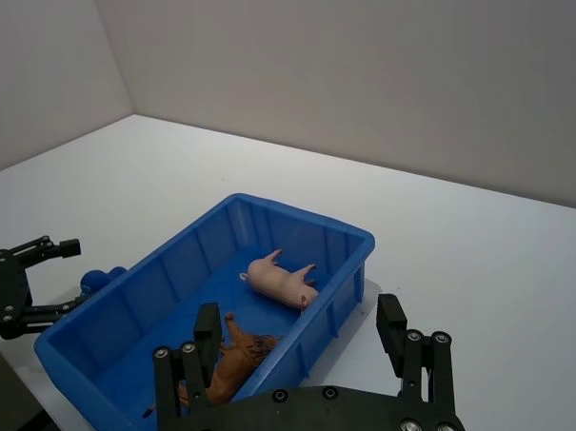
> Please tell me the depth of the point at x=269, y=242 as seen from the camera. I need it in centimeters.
I'd say 43 cm.
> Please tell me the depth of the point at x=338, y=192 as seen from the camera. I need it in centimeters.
Approximately 53 cm.
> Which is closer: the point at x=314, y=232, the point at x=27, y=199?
The point at x=314, y=232, by the look of it.
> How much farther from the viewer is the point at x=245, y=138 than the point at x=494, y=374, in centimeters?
Something like 43 cm.
